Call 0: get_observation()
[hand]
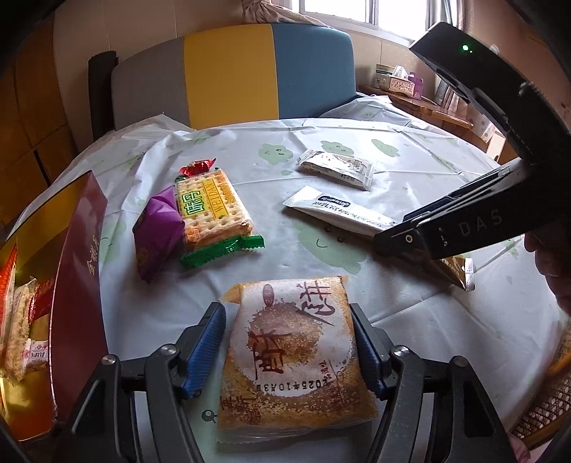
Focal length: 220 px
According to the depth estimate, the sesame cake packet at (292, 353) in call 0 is 8.4 centimeters from the camera.
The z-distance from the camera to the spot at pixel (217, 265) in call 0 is 14.5 centimeters.
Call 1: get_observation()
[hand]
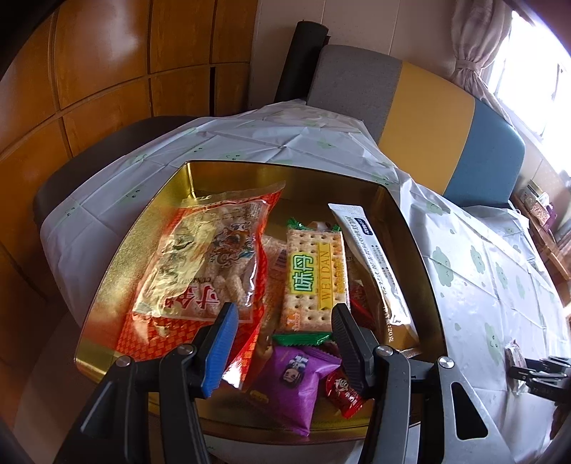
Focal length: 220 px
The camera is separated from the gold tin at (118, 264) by 15.5 centimeters.
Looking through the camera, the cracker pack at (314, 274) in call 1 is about 17.0 centimeters away.
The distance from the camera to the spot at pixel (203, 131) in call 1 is 46.5 centimeters.
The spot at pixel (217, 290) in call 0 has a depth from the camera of 13.2 centimeters.
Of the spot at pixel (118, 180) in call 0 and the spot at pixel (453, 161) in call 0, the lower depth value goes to the spot at pixel (118, 180) in call 0.
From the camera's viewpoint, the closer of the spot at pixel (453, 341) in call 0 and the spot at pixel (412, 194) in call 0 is the spot at pixel (453, 341) in call 0.
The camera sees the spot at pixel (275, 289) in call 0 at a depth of 10.7 centimeters.
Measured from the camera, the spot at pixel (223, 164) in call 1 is 26.4 centimeters away.
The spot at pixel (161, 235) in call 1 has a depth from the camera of 23.1 centimeters.
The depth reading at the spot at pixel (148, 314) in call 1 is 16.0 centimeters.
